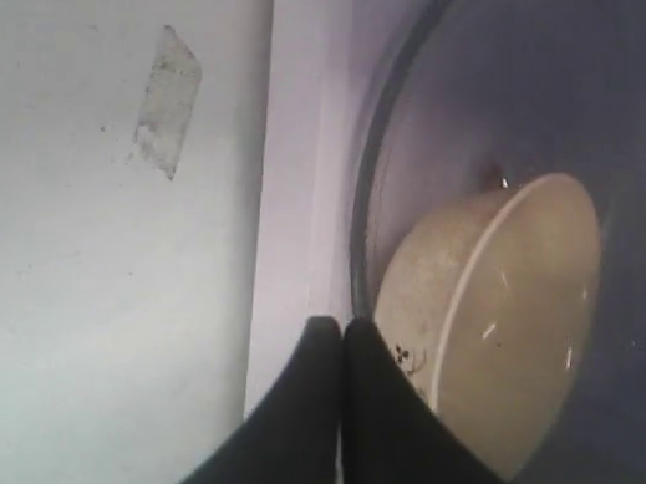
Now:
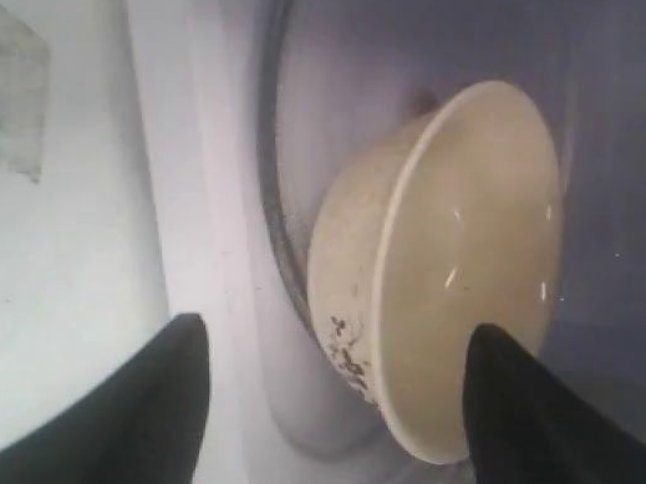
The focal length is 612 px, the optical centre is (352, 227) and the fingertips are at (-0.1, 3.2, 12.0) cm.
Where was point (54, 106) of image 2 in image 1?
[196, 118]
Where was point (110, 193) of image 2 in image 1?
[221, 199]
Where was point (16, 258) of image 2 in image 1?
[143, 239]
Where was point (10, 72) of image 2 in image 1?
[169, 86]
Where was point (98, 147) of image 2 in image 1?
[221, 159]
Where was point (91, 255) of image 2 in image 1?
[196, 249]
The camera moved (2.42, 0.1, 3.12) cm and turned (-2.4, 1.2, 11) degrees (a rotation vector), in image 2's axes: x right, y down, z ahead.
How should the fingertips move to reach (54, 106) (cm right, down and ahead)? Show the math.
Same point in image 1: (196, 118)
Lens distortion: small
Without the rotation = (196, 118) rotated by (2.4, -1.2, -11) degrees = (160, 124)
Parallax in x = 160 - 54 = 106 px
Pixels from centre = 160 - 352 = -192 px
Depth = (focal length * move right - pixels from centre * move ahead) / parallax = (612 * 2.42 - (-192) * 3.12) / 106 = (1481.04 - (-599.04)) / 106 = 2080.08 / 106 = 19.6 cm
Right of the camera = (x - centre x) * depth / focal length = (54 - 352) * 19.6 / 612 = -9.5 cm
Down from the camera = (y - centre y) * depth / focal length = (106 - 227) * 19.6 / 612 = -3.9 cm
Offset = (right, down, depth) - fingertips = (-9.5, -3.9, 19.6) - (-0.1, 3.2, 12.0) = (-9.4, -7.1, 7.6) cm
Would closing now pinch that exact spot? no
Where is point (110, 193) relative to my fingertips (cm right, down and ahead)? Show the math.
Same point in image 1: (221, 199)
Lens distortion: small
Without the rotation = (221, 199) rotated by (2.4, -1.2, -11) degrees = (202, 200)
Parallax in x = 202 - 110 = 92 px
Pixels from centre = 202 - 352 = -150 px
Depth = (focal length * move right - pixels from centre * move ahead) / parallax = (612 * 2.42 - (-150) * 3.12) / 92 = (1481.04 - (-468)) / 92 = 1949.04 / 92 = 21.2 cm
Right of the camera = (x - centre x) * depth / focal length = (110 - 352) * 21.2 / 612 = -8.4 cm
Down from the camera = (y - centre y) * depth / focal length = (193 - 227) * 21.2 / 612 = -1.2 cm
Offset = (right, down, depth) - fingertips = (-8.4, -1.2, 21.2) - (-0.1, 3.2, 12.0) = (-8.3, -4.4, 9.2) cm
Would closing now pinch that exact spot? no
